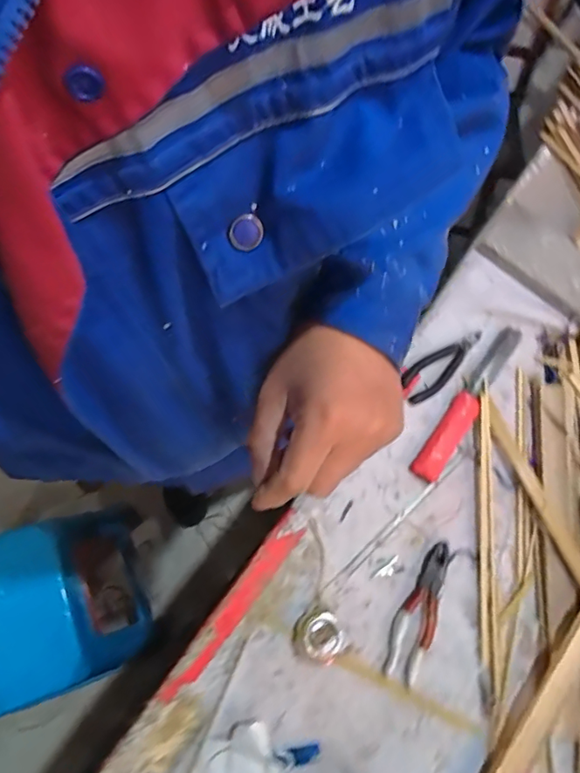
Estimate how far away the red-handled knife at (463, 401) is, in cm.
72.8
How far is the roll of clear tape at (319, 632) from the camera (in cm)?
61.1
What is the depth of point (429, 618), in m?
0.633
